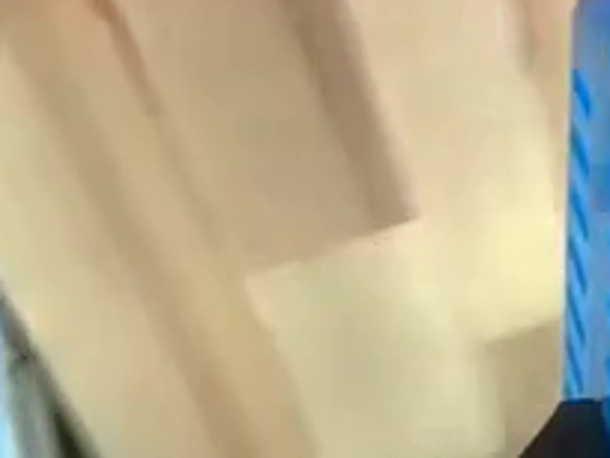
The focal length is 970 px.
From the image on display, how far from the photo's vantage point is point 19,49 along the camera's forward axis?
8.69 inches

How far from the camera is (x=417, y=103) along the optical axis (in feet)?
0.736

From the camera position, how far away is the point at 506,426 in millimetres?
253

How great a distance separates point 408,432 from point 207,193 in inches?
3.18

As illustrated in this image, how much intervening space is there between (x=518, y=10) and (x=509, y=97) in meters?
0.020

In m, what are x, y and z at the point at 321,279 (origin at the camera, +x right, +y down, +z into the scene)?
(0.005, 0.012, 0.239)

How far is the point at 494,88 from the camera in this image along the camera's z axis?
0.223m

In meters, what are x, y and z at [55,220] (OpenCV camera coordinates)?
(-0.053, -0.002, 0.233)

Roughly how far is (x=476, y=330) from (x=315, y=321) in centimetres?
4.0

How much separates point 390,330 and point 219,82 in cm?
7.2

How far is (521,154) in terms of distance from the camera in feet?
0.748

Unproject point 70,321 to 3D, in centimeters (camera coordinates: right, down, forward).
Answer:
(-5.2, 2.2, 24.1)

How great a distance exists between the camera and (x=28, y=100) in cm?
22.4

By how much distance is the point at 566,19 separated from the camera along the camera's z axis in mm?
218

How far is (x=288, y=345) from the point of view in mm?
244

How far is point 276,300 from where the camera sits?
24.0cm
